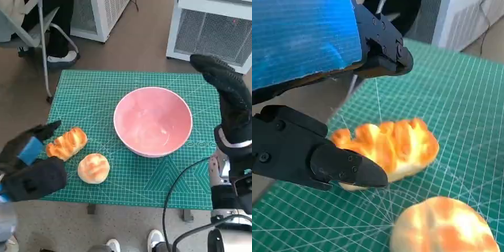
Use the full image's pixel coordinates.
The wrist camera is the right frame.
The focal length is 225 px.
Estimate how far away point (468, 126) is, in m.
0.297
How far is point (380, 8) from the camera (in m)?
1.004
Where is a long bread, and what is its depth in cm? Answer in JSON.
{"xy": [394, 144], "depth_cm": 21.7}
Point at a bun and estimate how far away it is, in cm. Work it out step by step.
Location: (445, 233)
Edges: (392, 229), (490, 229)
Span in the image = 490 - 392 = 98 px
Real span ≈ 7.6 cm
Distance = focal length × real span / span in the image = 225 × 7.6 / 98 = 17.4 cm
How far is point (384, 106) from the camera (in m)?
0.314
